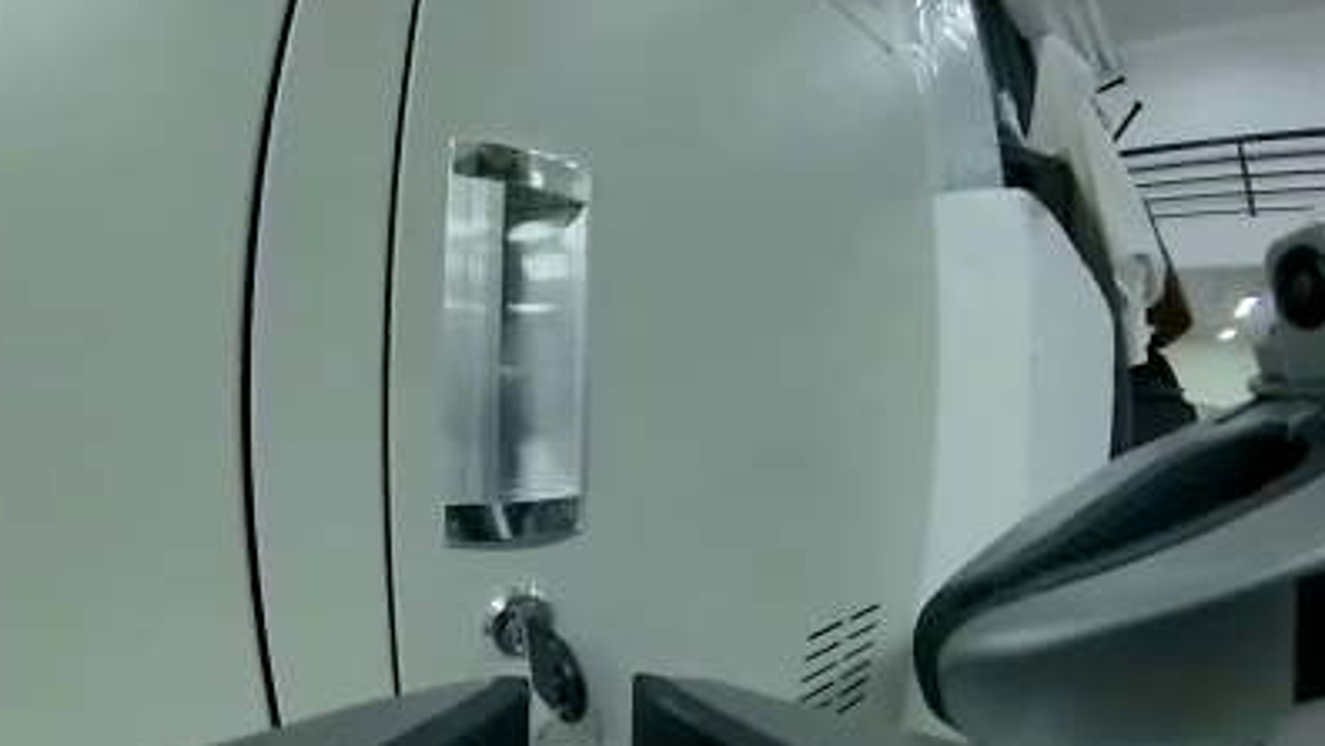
How far away does the locker handle at column 516, row 346 sit from the point where this was shot, in centimeters? Return JSON.
Answer: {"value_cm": 13.5}
What depth does the camera see the key at column 547, row 667 at, in centimeters? Return JSON.
Answer: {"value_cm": 13.4}
Compute the real length of the locker handle at column 516, row 346. I need it in centimeters. Return JSON.
Answer: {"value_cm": 11.1}
